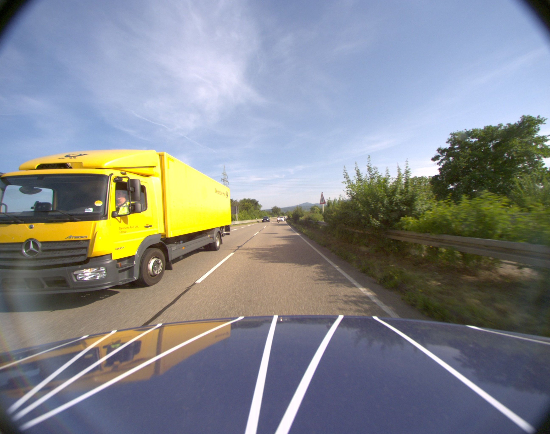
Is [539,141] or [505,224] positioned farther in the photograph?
[539,141]

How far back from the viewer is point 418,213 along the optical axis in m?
5.12

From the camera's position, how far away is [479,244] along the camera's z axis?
11.6 feet

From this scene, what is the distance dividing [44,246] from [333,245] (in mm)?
8872

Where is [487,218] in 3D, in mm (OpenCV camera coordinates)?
(3896, -11, 3563)

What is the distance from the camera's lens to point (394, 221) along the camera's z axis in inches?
215

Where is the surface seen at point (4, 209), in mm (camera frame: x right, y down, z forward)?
(-5397, -200, 3843)

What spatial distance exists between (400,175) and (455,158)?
107ft

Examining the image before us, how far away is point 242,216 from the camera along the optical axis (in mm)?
51940

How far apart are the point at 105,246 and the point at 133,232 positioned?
67cm

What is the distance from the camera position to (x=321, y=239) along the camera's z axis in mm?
11284

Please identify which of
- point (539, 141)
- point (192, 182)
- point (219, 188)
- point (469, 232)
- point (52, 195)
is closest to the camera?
point (469, 232)

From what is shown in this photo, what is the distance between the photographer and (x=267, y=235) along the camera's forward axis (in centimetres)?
1693

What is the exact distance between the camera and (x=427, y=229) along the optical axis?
14.2ft

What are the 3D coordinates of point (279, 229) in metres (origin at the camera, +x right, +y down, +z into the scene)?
(0.40, 1.28, 24.16)

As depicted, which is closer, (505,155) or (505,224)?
(505,224)

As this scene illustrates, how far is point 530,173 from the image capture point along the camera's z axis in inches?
1034

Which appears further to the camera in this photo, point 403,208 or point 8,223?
point 403,208

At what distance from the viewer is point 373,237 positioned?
5.86 metres

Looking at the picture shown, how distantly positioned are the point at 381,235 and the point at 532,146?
36408mm

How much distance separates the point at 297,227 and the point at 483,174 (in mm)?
27446

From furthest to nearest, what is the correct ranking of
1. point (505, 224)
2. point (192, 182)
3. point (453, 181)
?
point (453, 181), point (192, 182), point (505, 224)

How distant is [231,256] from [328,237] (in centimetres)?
605
